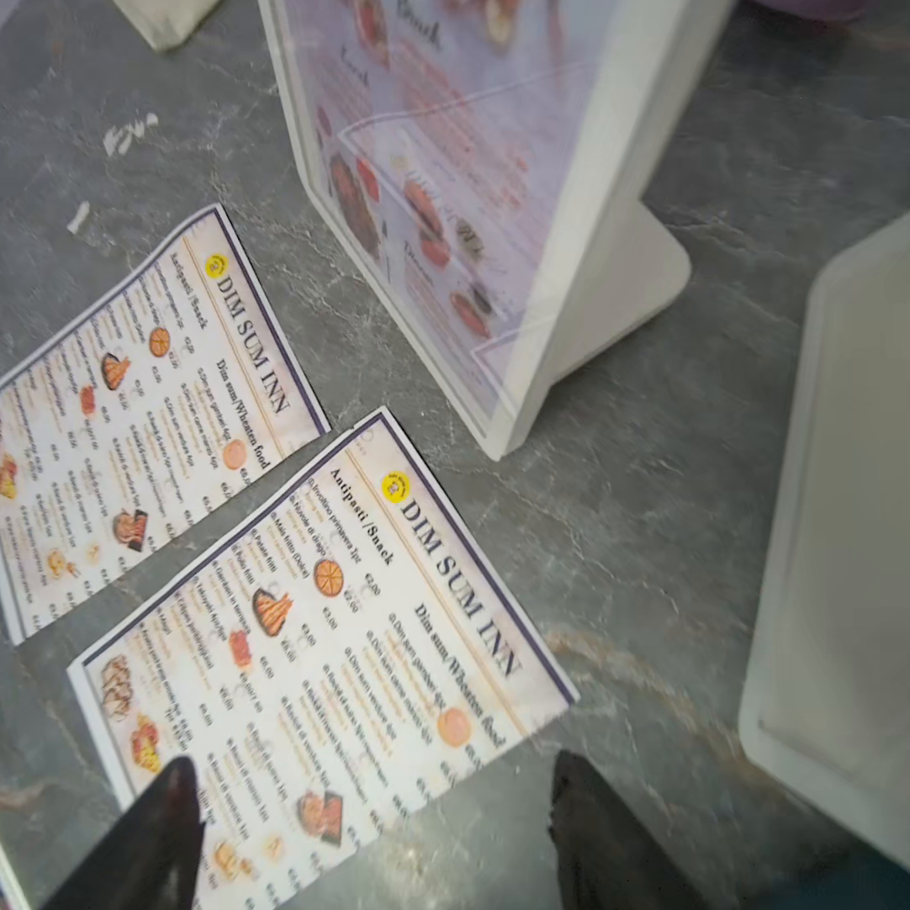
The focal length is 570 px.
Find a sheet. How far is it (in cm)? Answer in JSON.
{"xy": [337, 659], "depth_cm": 25.1}
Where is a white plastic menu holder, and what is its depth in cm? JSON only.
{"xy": [483, 105], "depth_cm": 12.6}
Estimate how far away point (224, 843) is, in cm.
25.5
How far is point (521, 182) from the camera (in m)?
0.125
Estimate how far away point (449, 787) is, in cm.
22.9
